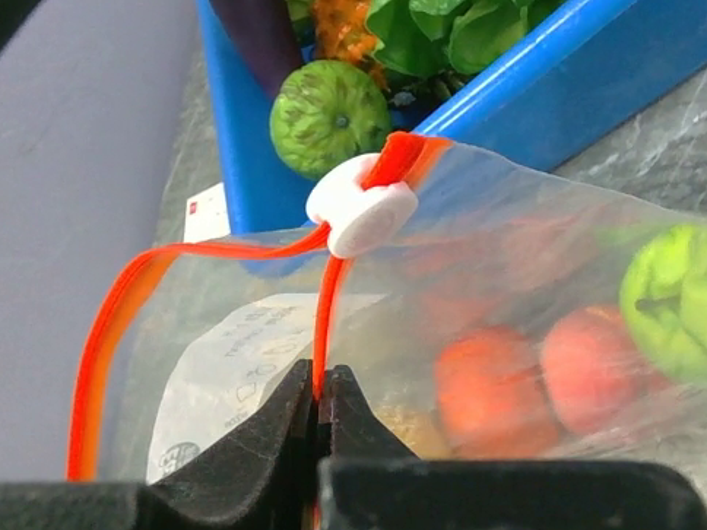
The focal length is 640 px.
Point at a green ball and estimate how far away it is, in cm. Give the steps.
Position in the image: (329, 124)
Endpoints: (272, 139), (378, 90)
Apparent span = sqrt((378 - 272)^2 + (139 - 90)^2) = 117 px
Actual span ≈ 7.0 cm
Depth = focal length * actual span / apparent span = 640 * 7.0 / 117 = 38.3 cm
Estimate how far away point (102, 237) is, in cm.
73.0
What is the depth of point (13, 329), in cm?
66.9
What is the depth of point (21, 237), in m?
0.67
